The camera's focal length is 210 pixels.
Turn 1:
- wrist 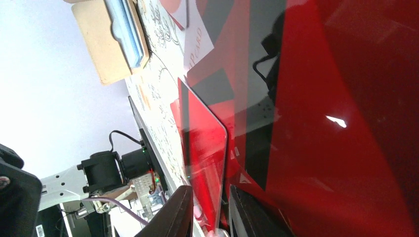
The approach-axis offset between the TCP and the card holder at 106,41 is 20.2 cm.
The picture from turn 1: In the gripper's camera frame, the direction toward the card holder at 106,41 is up.
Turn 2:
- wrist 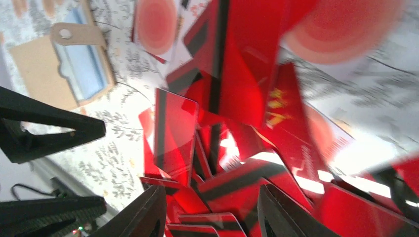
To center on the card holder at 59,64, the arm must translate left.
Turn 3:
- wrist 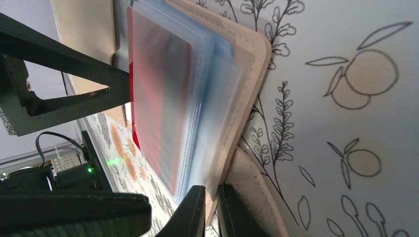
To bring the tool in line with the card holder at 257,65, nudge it right.
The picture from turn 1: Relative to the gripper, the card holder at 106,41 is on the left.
